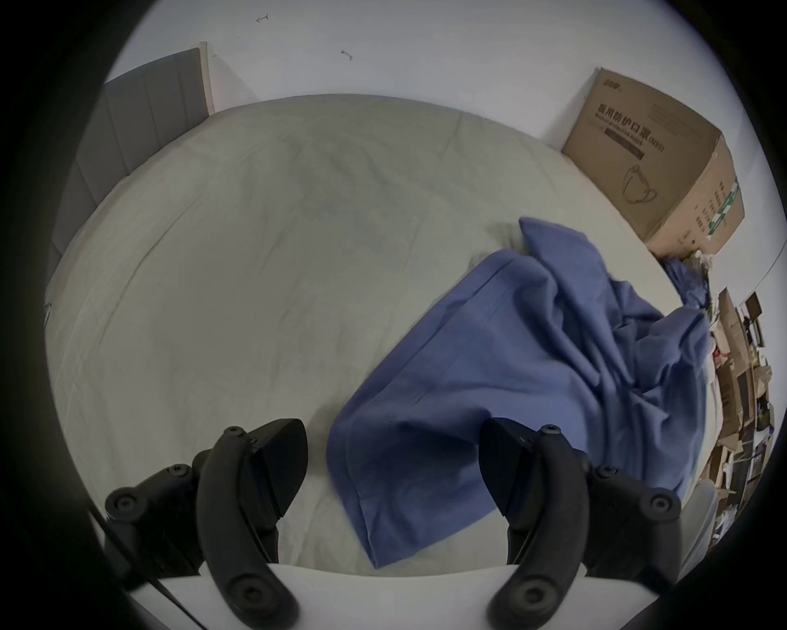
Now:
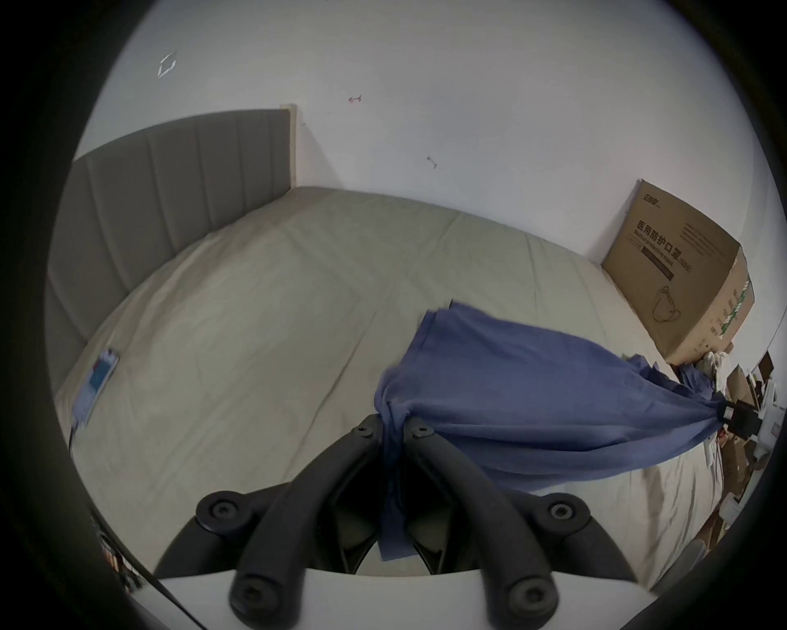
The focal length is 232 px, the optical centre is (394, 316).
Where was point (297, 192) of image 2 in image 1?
[213, 117]
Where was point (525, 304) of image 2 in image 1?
[429, 143]
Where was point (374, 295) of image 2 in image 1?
[234, 158]
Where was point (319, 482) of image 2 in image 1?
on the gripper
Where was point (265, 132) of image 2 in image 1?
[174, 74]
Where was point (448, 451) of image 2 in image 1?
on the gripper
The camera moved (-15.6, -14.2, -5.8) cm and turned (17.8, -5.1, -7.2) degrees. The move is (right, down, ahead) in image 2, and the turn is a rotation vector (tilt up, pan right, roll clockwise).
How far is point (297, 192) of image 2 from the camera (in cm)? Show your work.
Same point in image 1: (213, 117)
Lens distortion: too large to triangulate
Depth by eye ≈ 80.9 cm
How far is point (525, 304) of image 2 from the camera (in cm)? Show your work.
Same point in image 1: (429, 143)
Lens distortion: too large to triangulate
Depth by eye ≈ 43.6 cm
